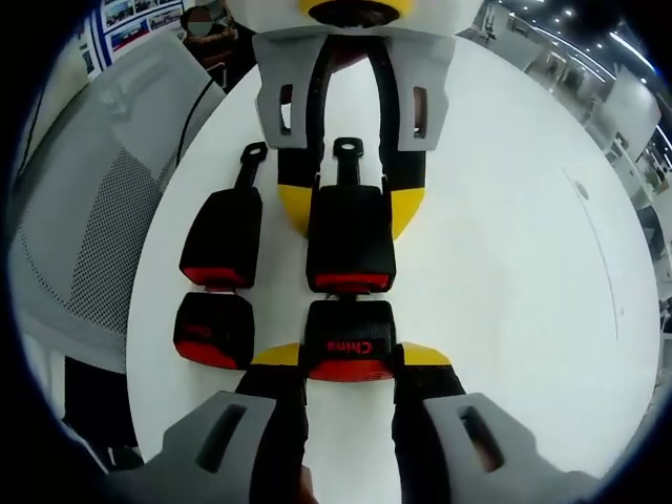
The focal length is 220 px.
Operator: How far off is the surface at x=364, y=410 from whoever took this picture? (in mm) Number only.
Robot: 112
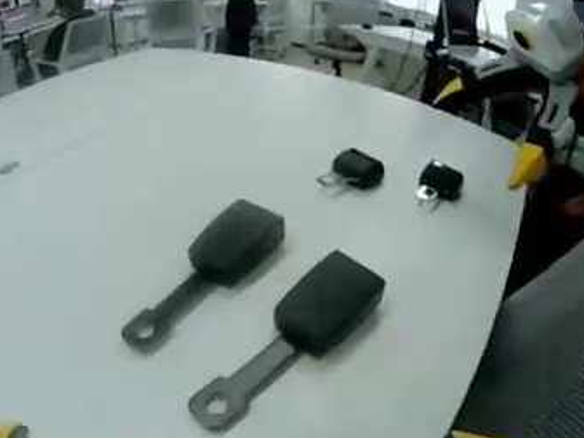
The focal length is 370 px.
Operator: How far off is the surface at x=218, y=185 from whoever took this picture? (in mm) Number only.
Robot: 385
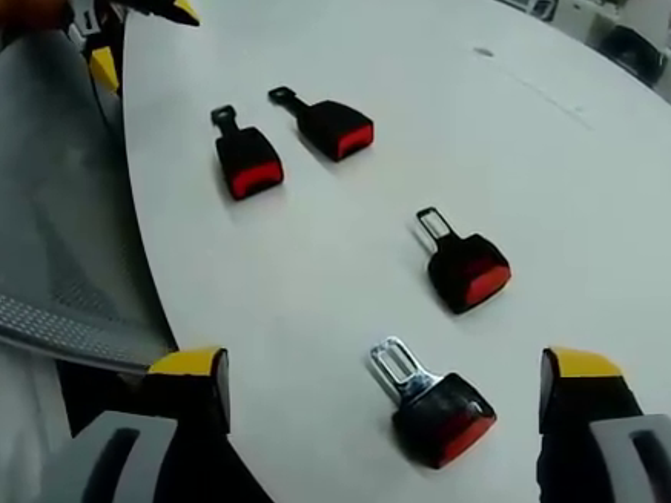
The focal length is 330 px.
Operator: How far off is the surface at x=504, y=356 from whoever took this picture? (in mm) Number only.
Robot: 212
